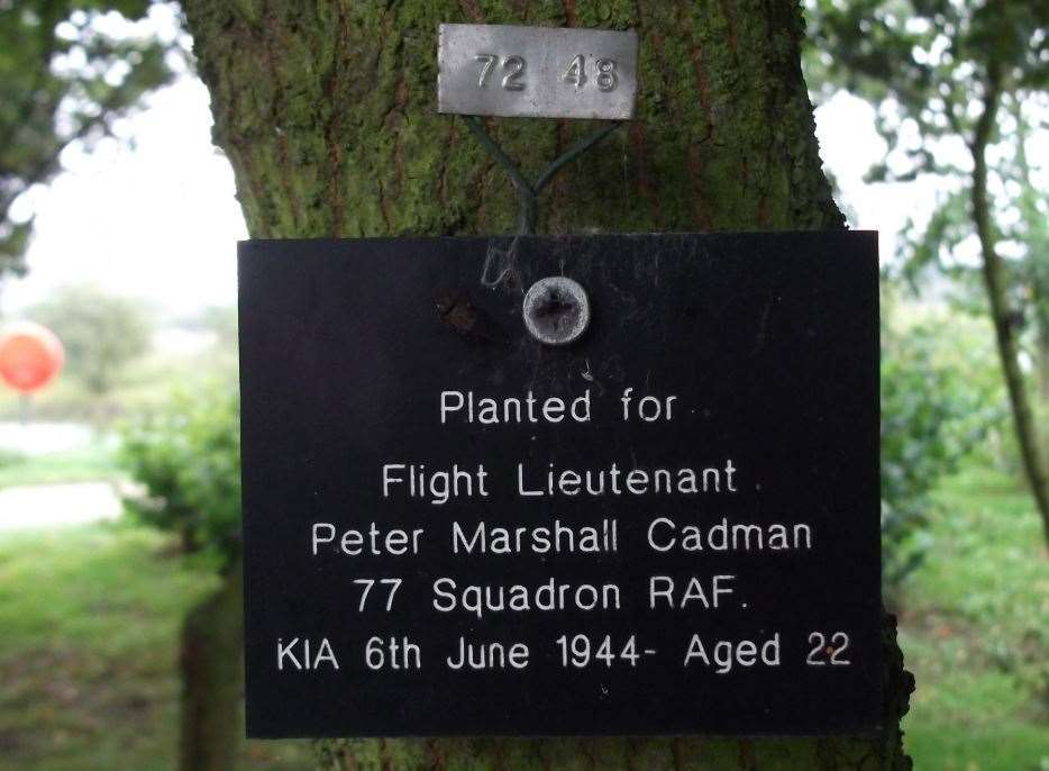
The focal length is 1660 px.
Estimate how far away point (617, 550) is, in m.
0.391
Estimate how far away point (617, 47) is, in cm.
39.0
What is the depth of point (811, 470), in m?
0.390
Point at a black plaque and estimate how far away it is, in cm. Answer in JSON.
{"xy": [591, 556], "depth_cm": 39.1}
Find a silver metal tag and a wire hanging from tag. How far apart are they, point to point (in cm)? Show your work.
Silver metal tag: at (536, 71), depth ≈ 39.1 cm
Wire hanging from tag: at (547, 174), depth ≈ 39.2 cm
Offset across the image ≈ 2.4 cm
Depth offset = 39.2 - 39.1 = 0.1 cm
Distance = √(offset across the image² + depth offset²) = √(2.4² + 0.1²) = 2.4 cm
